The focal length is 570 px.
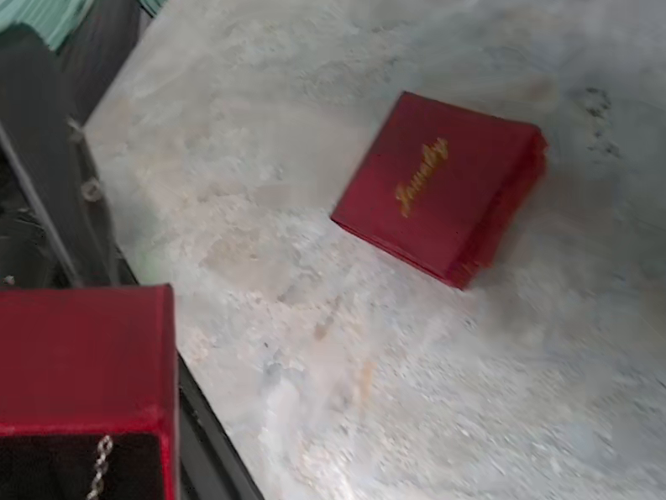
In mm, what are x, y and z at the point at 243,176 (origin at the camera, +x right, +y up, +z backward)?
(-74, 56, -461)

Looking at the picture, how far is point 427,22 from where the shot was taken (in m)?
0.43

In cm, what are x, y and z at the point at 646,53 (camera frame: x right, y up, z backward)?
(15.2, 9.5, -35.0)

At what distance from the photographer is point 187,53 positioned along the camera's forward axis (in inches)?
21.91

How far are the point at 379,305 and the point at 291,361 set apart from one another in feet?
0.22

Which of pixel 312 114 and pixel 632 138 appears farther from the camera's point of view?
pixel 312 114

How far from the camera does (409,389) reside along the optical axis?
0.34 metres

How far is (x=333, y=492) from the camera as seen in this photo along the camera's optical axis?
1.120ft

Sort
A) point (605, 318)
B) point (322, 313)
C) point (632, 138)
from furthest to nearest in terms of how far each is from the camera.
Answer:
point (322, 313), point (632, 138), point (605, 318)

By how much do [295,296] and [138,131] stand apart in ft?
0.90

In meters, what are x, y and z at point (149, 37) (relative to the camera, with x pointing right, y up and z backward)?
(-0.203, 0.223, -0.604)

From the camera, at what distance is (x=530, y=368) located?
1.051 ft

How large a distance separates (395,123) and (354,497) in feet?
0.67

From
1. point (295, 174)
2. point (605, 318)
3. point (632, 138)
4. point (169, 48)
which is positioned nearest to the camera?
point (605, 318)

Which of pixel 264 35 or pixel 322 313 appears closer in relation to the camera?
pixel 322 313

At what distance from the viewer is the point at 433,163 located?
1.123 ft

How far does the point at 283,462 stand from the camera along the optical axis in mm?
361

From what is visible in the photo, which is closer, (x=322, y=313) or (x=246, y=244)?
(x=322, y=313)

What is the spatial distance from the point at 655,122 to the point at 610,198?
0.04 m

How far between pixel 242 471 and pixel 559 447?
7.11 inches

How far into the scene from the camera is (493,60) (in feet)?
1.28

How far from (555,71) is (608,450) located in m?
0.19

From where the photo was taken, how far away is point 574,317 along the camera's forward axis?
320mm
